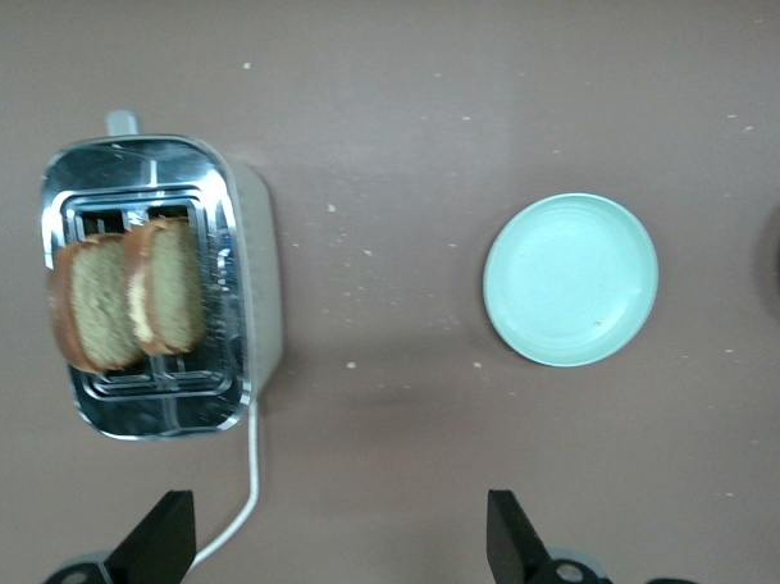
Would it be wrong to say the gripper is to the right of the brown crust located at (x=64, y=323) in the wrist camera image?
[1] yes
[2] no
2
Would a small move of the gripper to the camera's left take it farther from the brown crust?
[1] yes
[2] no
2
